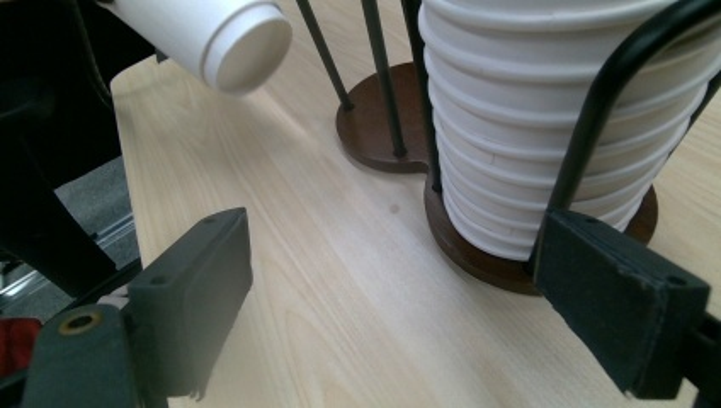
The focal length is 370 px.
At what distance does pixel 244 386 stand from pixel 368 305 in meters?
0.070

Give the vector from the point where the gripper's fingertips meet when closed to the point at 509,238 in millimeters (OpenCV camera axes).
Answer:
(54, 6, 43)

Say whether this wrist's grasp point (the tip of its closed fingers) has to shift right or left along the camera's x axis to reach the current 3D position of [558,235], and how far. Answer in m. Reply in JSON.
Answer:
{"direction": "right", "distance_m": 0.038}

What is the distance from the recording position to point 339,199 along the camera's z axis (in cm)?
22.9

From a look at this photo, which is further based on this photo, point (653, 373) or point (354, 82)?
point (354, 82)

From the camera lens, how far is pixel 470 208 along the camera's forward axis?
15.8 centimetres

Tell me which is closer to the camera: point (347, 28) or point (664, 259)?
point (664, 259)

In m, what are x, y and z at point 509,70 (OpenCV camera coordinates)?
(0.039, -0.035, 0.095)

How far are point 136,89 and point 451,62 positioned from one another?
1.351 ft

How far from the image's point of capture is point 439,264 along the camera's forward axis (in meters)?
0.186

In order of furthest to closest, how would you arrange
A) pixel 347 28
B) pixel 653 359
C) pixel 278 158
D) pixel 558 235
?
pixel 347 28
pixel 278 158
pixel 558 235
pixel 653 359

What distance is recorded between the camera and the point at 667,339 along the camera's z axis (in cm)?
6.4

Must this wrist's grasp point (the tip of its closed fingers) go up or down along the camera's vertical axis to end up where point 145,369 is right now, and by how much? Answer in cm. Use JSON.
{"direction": "down", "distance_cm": 2.2}

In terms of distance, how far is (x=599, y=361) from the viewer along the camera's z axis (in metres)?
0.077

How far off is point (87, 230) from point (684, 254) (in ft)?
5.140

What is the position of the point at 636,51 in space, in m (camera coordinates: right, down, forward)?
(0.057, -0.032, 0.076)

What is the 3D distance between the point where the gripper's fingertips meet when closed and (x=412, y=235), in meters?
0.090

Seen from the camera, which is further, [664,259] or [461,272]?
[461,272]

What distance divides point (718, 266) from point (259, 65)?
248 mm

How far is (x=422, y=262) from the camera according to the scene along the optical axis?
18.8 cm

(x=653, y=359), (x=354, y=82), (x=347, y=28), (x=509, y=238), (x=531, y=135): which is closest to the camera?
(x=653, y=359)

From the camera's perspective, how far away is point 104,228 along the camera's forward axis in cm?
126.2

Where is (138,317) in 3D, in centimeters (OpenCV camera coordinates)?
(-3.9, 2.0, 6.4)

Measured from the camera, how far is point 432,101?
0.460ft

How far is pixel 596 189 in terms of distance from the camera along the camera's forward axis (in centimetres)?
12.4

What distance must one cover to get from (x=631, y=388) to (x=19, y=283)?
1.732 metres

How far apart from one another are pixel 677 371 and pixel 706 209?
0.152m
